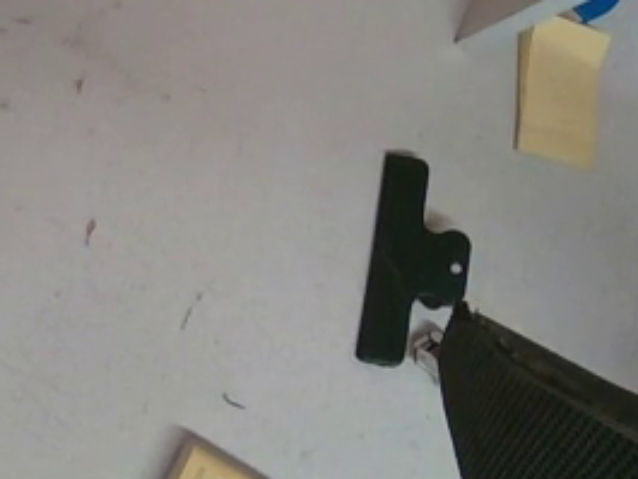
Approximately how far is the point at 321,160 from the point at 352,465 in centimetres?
14.1

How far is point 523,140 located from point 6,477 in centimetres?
30.9

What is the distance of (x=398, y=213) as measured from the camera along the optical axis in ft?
1.515

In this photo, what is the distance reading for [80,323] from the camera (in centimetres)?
38.1

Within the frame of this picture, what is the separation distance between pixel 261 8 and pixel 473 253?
0.526 ft

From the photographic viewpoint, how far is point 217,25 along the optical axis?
16.96 inches

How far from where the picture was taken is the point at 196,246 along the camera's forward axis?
0.412 m

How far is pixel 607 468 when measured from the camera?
10.0 cm

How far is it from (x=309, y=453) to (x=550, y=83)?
0.773ft

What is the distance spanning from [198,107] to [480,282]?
169 mm

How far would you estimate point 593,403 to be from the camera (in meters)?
0.107

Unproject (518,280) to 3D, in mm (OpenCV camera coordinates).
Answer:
(98, 20, 502)

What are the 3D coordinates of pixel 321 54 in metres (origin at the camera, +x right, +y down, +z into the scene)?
(0.000, -0.089, 0.458)

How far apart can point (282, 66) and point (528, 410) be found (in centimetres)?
34.7

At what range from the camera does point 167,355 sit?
0.399 metres

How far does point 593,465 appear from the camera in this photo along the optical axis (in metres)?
0.103

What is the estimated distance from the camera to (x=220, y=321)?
0.414 meters

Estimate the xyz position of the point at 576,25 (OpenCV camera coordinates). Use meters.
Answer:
(0.134, -0.114, 0.527)
